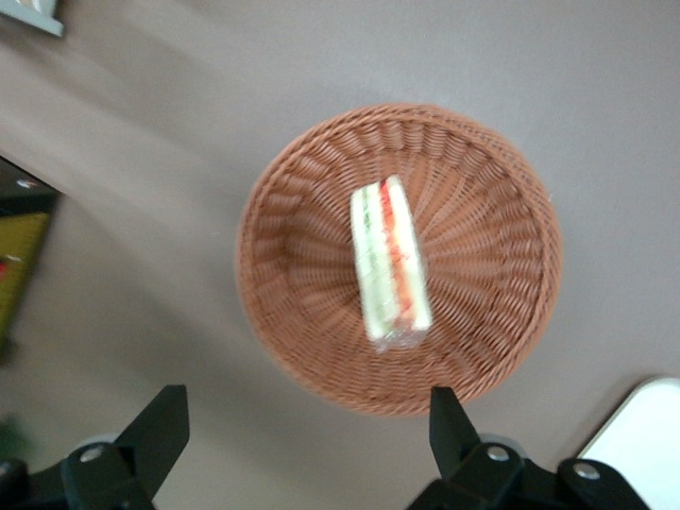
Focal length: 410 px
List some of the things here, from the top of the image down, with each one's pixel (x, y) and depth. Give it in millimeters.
1. black and yellow box: [27, 204], 410 mm
2. brown wicker basket: [487, 227], 398 mm
3. wrapped sandwich: [396, 311], 312 mm
4. white rectangular object: [641, 440], 441 mm

